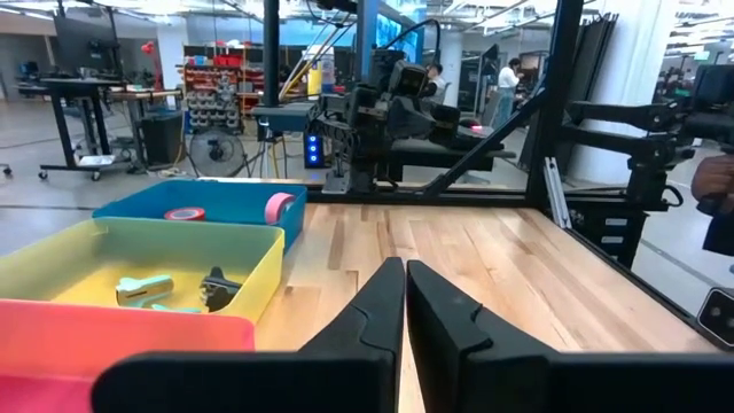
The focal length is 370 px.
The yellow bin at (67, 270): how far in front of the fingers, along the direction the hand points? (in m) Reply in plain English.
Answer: To be level with the yellow bin at (67, 270), the gripper must still advance 0.218 m.
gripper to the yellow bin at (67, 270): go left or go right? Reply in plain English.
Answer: To grasp the yellow bin at (67, 270), the jaws have to slide left.
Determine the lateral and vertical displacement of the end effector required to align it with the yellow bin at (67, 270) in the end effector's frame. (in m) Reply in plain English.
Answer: The sideways and vertical offset from the gripper's axis to the yellow bin at (67, 270) is 0.306 m to the left and 0.121 m down.
